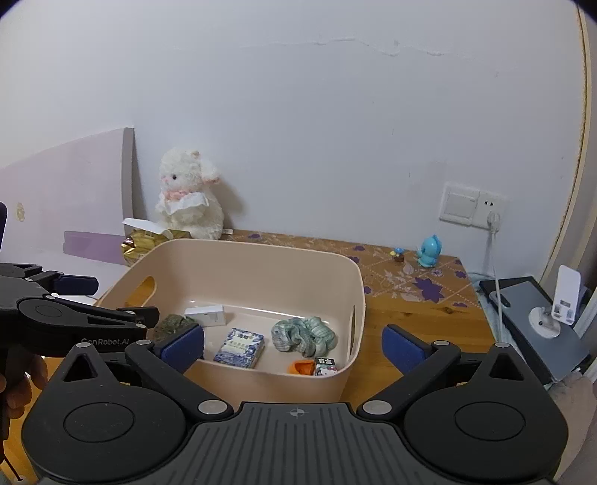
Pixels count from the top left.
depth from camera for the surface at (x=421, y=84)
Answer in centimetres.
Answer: 43.6
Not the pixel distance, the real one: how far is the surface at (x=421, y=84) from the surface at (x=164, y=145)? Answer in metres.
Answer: 0.612
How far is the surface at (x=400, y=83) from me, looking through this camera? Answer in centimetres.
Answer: 44.7
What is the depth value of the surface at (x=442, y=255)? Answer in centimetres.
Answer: 60.7
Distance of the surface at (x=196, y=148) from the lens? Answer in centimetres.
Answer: 59.7
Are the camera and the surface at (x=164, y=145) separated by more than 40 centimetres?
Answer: yes
